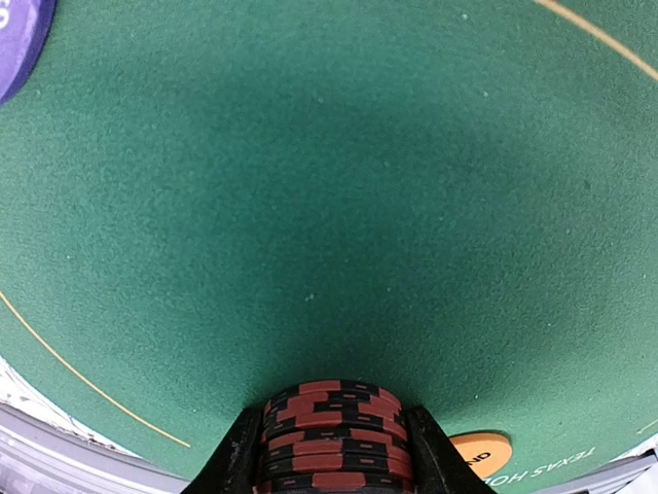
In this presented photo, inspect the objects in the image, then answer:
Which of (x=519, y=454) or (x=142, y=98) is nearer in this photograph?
(x=142, y=98)

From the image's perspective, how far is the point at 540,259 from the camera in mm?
64

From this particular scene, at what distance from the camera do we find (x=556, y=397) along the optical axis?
0.307ft

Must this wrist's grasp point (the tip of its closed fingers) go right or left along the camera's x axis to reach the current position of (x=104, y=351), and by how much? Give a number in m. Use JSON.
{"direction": "left", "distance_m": 0.062}

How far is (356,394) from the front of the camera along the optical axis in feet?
0.259

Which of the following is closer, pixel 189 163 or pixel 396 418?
pixel 189 163

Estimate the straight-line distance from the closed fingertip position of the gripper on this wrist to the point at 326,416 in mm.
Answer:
26

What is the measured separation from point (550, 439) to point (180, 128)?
0.166 m

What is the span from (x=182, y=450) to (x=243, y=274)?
0.090 meters

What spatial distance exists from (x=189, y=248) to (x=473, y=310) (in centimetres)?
5.9

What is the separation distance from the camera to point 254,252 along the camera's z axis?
62mm

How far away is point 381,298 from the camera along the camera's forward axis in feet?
0.224

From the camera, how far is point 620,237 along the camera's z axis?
6.2 centimetres

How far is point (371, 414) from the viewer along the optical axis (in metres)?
0.075

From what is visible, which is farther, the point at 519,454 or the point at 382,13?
the point at 519,454

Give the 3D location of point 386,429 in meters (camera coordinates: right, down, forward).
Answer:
(0.013, 0.042, 0.072)

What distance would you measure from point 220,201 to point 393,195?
2.9 centimetres

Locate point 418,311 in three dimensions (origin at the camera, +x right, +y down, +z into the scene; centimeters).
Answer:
(1.8, 1.4, 7.0)

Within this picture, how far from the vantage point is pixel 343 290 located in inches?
2.64

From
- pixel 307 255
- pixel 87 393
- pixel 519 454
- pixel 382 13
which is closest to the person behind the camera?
pixel 382 13

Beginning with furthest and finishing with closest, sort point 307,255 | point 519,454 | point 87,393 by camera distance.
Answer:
point 519,454
point 87,393
point 307,255

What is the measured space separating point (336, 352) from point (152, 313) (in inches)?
1.66

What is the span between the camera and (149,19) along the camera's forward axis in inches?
1.60

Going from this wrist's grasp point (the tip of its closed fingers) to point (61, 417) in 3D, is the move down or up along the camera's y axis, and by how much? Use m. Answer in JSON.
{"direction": "down", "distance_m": 0.022}

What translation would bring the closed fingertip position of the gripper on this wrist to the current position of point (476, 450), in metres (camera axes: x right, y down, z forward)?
(0.050, 0.020, 0.008)

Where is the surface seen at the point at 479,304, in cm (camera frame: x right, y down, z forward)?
(3.2, 1.3, 7.0)

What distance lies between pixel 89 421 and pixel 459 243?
0.140m
